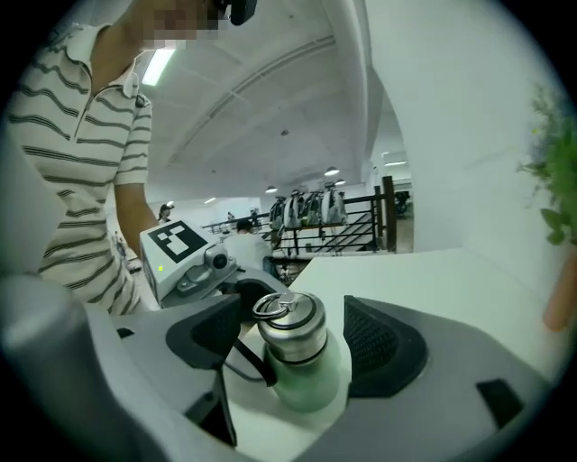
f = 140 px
Q1. The spot at pixel (x=174, y=230) or the spot at pixel (x=267, y=317), which one's closer?
A1. The spot at pixel (x=267, y=317)

Q2. Which sits in front relative to the camera, the spot at pixel (x=305, y=330) or the spot at pixel (x=314, y=216)?
A2. The spot at pixel (x=305, y=330)

Q3. Depth comparison between the spot at pixel (x=280, y=210) and the spot at pixel (x=277, y=291): which is farther?
A3. The spot at pixel (x=280, y=210)

Q4. Depth estimate for the spot at pixel (x=347, y=334), please.
A4. About 75 mm

